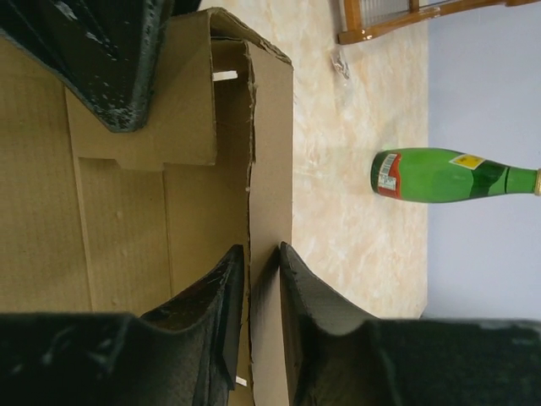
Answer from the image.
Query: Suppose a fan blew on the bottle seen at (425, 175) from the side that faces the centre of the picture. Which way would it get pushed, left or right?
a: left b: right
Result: b
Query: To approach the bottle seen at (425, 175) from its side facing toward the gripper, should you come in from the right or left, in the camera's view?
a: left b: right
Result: a
